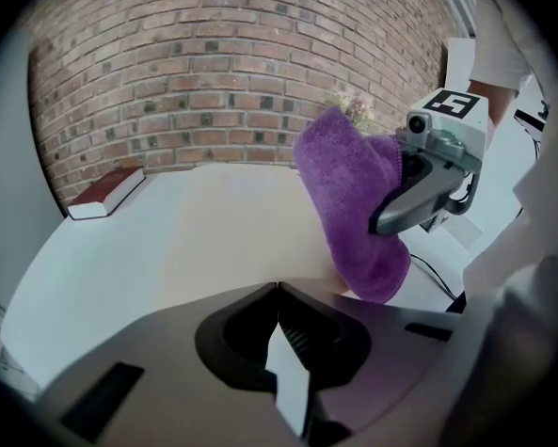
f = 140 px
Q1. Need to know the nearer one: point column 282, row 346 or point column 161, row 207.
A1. point column 282, row 346

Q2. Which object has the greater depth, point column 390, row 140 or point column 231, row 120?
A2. point column 231, row 120

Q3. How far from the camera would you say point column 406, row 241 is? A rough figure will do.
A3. 298 mm

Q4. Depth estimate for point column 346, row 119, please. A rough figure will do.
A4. 73 mm

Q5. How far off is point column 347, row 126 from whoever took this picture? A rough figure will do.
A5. 73 mm

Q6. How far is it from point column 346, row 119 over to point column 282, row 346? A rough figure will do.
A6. 220 mm

